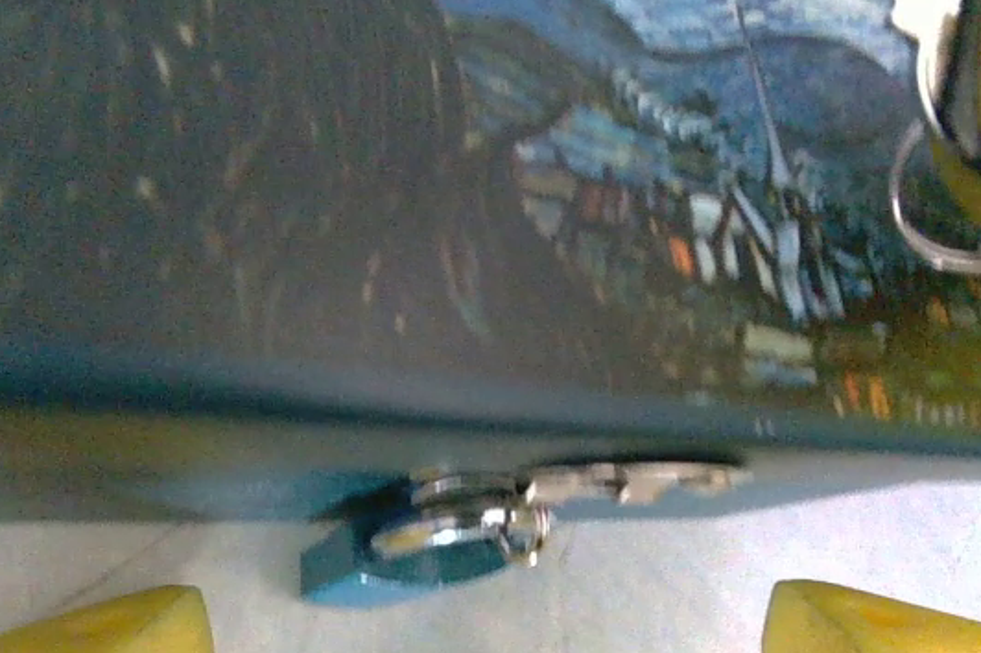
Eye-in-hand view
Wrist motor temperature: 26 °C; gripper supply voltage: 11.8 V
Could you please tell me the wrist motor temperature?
The wrist motor temperature is 26 °C.

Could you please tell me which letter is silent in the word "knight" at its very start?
The silent letter at the start of "knight" is K.

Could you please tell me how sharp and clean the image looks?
Rather blurry and grainy.

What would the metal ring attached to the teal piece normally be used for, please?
A ring like that is normally used to hold keys together.

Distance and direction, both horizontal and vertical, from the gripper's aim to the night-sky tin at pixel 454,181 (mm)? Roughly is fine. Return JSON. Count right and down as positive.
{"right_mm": -2, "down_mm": -62}

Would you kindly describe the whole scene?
A dark surface printed with a painterly village and a swirling blue landscape fills most of the view. Below it, a teal tag with a metal ring and what look like keys rests on a pale surface, and part of another metal ring shows at the upper right. Two yellow gripper fingertips appear at the bottom corners.

